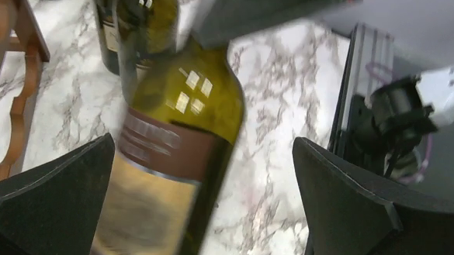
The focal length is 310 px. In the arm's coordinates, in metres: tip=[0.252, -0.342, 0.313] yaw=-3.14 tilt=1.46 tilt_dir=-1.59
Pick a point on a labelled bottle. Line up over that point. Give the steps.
Labelled bottle: at (146, 5)
Spot straight below the gripper: (195, 169)
Error right in the image ≈ -0.054 m
Error up in the image ≈ 0.197 m
Image right, in the arm's axes = (cos(yaw), sin(yaw)) = (cos(-3.14), sin(-3.14)) = (-1.000, -0.002)
Image up, in the arm's axes = (-sin(yaw), cos(yaw)) = (0.002, -1.000)
Move = error right × image right + error up × image up = -0.054 × (-1.000, -0.002) + 0.197 × (0.002, -1.000) = (0.054, -0.197) m
Goal = tip + move = (0.252, -0.342) + (0.054, -0.197) = (0.306, -0.539) m
Distance to move = √(0.054² + (-0.197)²) = 0.204 m
Lined up before the move (within 0.02 m)? 0.204 ≥ 0.02, so no
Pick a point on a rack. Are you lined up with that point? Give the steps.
Rack: at (13, 13)
Spot straight below the gripper: (195, 169)
Error right in the image ≈ -0.223 m
Error up in the image ≈ 0.236 m
Image right, in the arm's axes = (cos(yaw), sin(yaw)) = (cos(-3.14), sin(-3.14)) = (-1.000, -0.002)
Image up, in the arm's axes = (-sin(yaw), cos(yaw)) = (0.002, -1.000)
Move = error right × image right + error up × image up = -0.223 × (-1.000, -0.002) + 0.236 × (0.002, -1.000) = (0.223, -0.236) m
Goal = tip + move = (0.252, -0.342) + (0.223, -0.236) = (0.475, -0.578) m
Distance to move = √(0.223² + (-0.236)²) = 0.325 m
Lined up (within 0.02 m)? 0.325 ≥ 0.02, so no
